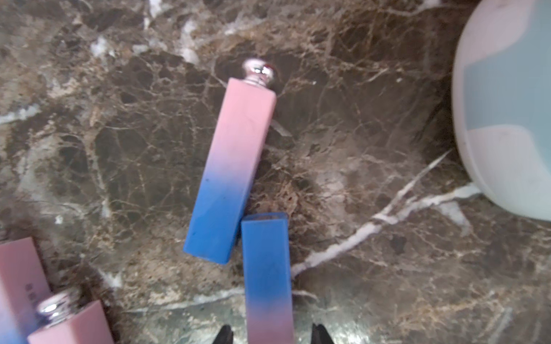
Is the point at (x=318, y=70) less than 30 cm from the camera? Return a boolean. -> True
Taking depth into account, what's the distance between the point at (x=66, y=116) and the point at (x=318, y=70), in centimeters? -> 12.4 cm
Give me the range from the camera to the point at (x=400, y=328). Measure in centimeters. -> 11.9 cm
Estimate how far from the lens the point at (x=448, y=230) is. Measure in centimeters. -> 11.9 cm
Is the point at (x=395, y=54) at less than 30 cm from the camera? Return a boolean. -> True
Tell me the distance from the viewpoint to the point at (x=185, y=48). Measure in centimeters. -> 11.9 cm
What depth does the camera see the point at (x=66, y=116) at, in centimeters? -> 11.8 cm
